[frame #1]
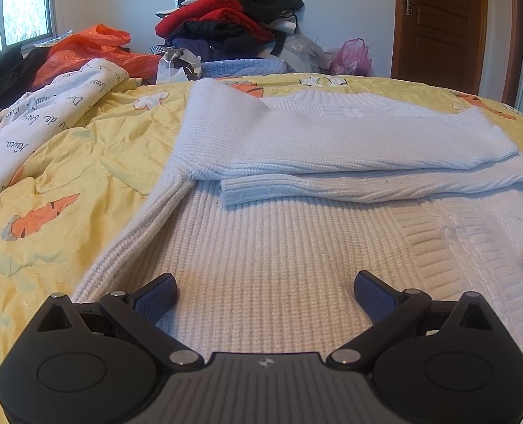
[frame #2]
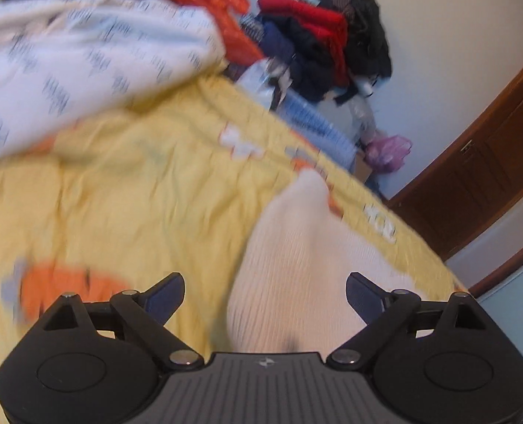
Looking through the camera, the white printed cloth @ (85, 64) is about 0.200 meters away.
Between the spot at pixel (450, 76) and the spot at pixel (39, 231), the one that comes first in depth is the spot at pixel (39, 231).
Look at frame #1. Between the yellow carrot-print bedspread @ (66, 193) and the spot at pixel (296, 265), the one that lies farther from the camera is the yellow carrot-print bedspread @ (66, 193).
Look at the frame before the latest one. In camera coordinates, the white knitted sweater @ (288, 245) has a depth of 0.162 meters.
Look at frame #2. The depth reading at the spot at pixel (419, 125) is 1.817 meters.
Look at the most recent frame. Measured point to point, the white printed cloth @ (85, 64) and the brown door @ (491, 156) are 2.513 meters apart.
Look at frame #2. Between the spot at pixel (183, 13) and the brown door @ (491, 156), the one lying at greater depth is the brown door @ (491, 156).
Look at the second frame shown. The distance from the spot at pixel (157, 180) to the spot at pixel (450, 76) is 2.233 meters.
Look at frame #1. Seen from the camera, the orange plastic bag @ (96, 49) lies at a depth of 0.608 meters.
